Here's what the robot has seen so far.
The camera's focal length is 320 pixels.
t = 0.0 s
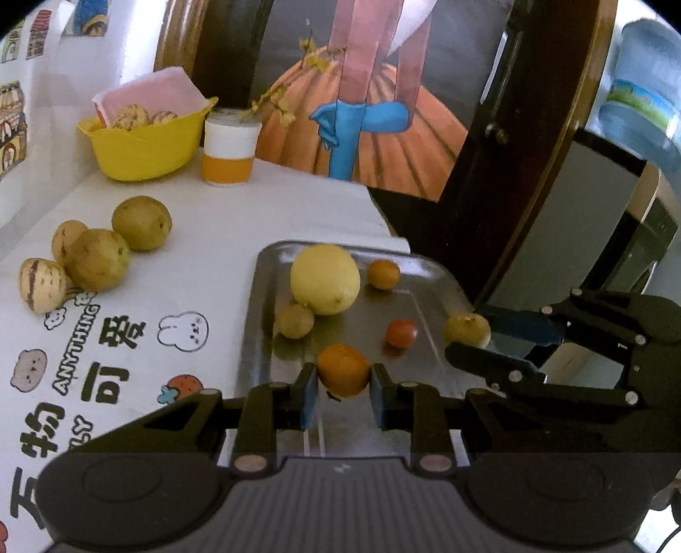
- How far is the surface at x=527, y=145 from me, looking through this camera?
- Approximately 685 millimeters
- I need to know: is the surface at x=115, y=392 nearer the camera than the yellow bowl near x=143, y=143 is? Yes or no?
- Yes
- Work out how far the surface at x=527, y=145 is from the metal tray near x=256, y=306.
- Approximately 842 millimeters
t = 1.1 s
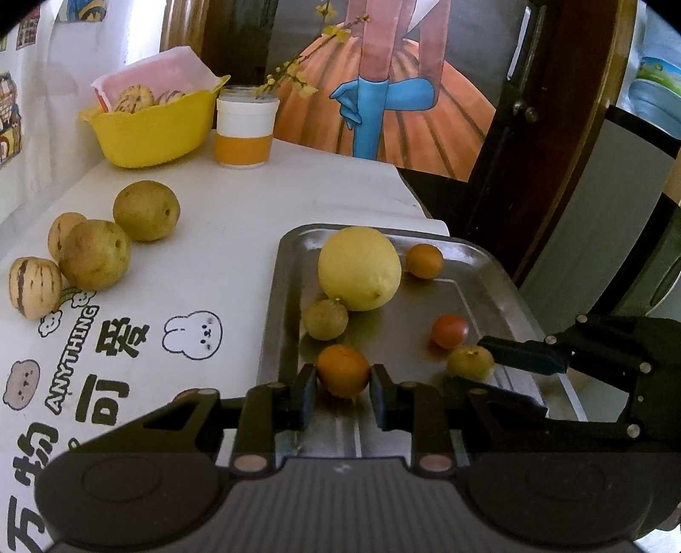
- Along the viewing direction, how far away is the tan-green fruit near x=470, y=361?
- Approximately 170 millimeters
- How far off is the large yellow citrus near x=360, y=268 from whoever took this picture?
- Approximately 193 millimeters
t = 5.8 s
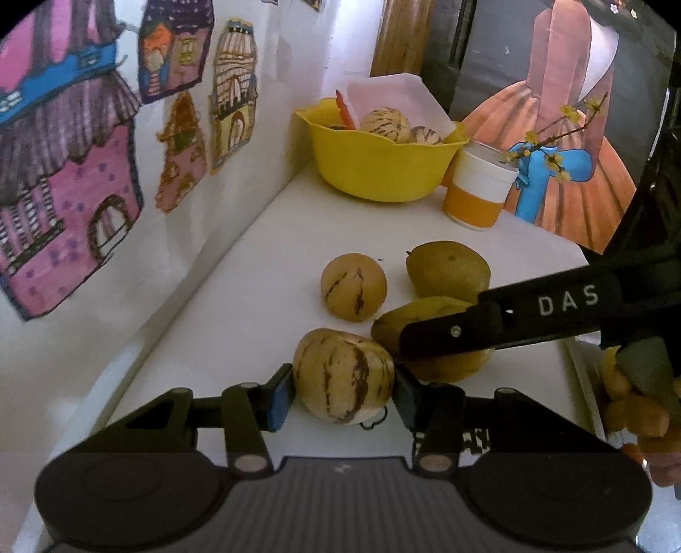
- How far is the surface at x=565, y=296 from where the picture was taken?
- Approximately 77 millimeters
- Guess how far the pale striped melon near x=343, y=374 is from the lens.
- Approximately 128 millimeters
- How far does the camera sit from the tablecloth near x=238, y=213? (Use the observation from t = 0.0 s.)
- Approximately 362 millimeters
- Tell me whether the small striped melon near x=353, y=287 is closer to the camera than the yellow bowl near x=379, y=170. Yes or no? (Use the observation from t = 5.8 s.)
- Yes
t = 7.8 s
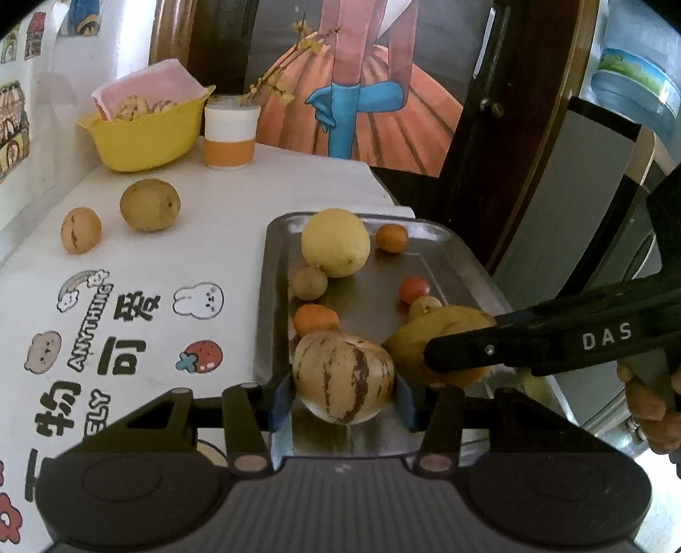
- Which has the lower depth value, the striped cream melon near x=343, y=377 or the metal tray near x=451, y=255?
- The striped cream melon
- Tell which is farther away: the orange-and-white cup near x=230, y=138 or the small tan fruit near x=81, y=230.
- The orange-and-white cup
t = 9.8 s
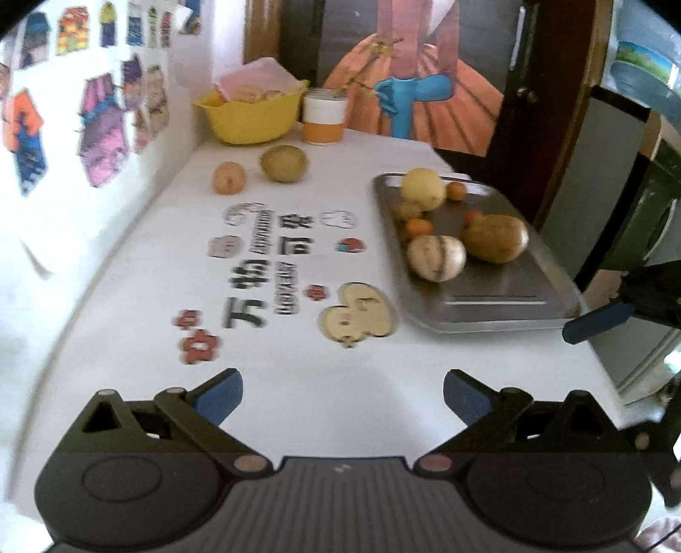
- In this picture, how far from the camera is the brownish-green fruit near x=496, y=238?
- Approximately 288 millimeters
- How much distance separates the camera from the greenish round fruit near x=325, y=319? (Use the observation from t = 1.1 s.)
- Approximately 187 millimeters
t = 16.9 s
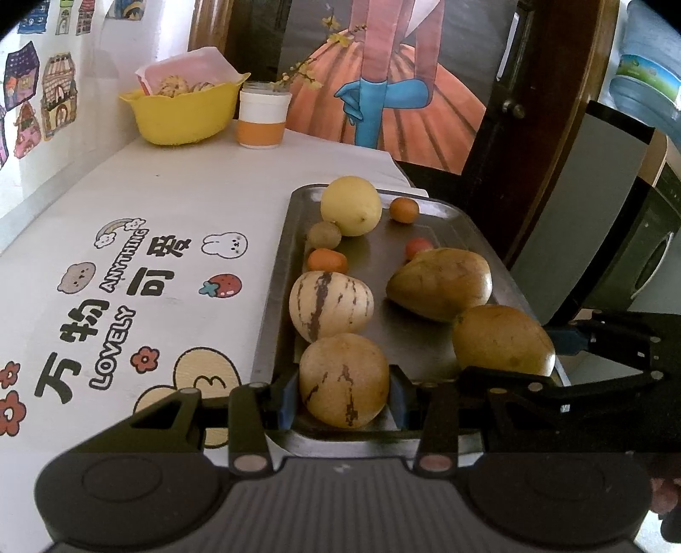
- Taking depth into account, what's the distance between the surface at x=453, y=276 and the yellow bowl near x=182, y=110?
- Approximately 418 millimeters
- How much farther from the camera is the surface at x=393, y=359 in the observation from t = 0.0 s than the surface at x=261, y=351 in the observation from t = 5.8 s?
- 60 millimeters
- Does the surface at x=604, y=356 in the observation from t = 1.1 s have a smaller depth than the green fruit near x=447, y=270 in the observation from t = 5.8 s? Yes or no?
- Yes
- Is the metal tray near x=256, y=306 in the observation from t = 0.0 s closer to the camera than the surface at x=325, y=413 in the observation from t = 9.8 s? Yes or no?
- No
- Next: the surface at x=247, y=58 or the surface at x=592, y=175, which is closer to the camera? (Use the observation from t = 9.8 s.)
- The surface at x=247, y=58
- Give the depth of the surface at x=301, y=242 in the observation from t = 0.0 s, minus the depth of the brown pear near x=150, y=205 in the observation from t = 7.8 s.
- 80 millimeters
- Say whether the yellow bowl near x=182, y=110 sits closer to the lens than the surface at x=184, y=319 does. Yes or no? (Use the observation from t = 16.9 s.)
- No
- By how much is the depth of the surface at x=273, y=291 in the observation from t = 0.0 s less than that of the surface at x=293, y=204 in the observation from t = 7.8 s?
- 96 millimeters
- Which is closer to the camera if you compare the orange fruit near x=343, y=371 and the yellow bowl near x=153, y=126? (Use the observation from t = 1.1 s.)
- The orange fruit
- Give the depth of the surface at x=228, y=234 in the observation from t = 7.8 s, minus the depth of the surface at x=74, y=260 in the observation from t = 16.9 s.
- 96 millimeters
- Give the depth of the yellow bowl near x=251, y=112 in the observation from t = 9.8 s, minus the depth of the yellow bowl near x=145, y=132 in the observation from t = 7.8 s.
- 138 millimeters
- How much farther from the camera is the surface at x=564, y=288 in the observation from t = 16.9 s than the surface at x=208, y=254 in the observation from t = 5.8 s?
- 424 millimeters
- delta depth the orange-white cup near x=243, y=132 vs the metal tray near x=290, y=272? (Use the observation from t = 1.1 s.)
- Approximately 113 millimeters
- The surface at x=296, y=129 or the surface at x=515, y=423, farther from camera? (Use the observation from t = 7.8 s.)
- The surface at x=296, y=129
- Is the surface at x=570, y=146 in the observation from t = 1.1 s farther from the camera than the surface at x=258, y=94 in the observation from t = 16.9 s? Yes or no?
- Yes
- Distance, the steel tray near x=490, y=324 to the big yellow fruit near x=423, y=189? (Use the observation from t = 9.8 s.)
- Approximately 194 millimeters
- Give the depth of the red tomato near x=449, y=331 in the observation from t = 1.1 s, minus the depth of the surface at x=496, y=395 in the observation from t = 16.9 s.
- 108 millimeters
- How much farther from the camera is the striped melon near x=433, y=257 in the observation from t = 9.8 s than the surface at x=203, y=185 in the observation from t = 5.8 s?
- 100 millimeters
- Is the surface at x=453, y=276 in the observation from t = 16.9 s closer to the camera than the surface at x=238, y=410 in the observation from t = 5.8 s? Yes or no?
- No
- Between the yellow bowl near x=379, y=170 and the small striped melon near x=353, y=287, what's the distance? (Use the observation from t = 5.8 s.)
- Approximately 175 millimeters
